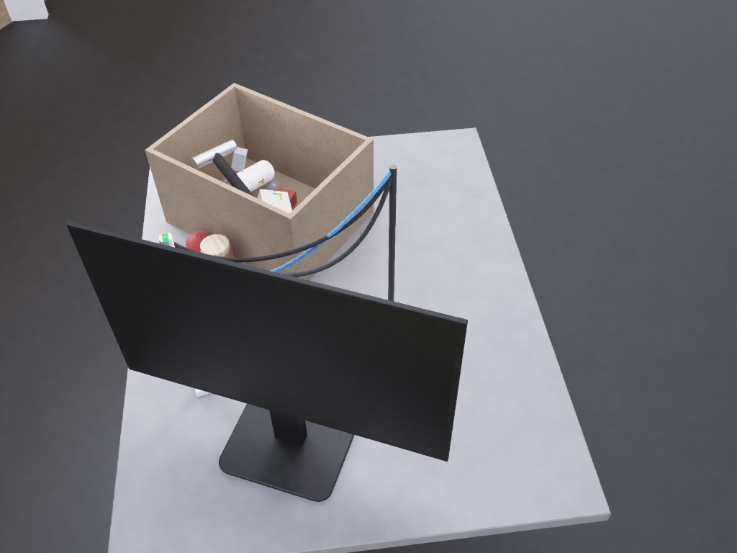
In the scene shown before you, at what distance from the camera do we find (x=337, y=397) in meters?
1.21

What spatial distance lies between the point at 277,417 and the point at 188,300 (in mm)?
319

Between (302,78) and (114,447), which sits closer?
(114,447)

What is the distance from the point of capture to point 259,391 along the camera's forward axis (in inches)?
50.40

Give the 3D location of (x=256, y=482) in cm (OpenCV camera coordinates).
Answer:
(-20.2, 37.1, 136.1)

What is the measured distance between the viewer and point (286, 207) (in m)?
1.74

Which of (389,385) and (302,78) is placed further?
(302,78)

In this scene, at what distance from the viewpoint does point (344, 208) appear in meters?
1.69

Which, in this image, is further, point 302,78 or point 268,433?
point 302,78

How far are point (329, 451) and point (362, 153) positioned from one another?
648 mm

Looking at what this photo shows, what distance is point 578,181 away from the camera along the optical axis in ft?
10.15

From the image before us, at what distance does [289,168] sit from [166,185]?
328 millimetres

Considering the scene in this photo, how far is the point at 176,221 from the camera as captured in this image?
178.3 centimetres

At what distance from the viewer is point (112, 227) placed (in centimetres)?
294.4

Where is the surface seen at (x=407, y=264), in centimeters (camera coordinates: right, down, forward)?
(8.7, -2.7, 171.5)

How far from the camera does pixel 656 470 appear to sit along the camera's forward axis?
223.8 centimetres

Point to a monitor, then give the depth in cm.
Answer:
(281,356), 117.7 cm

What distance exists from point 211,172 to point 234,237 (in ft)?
0.90
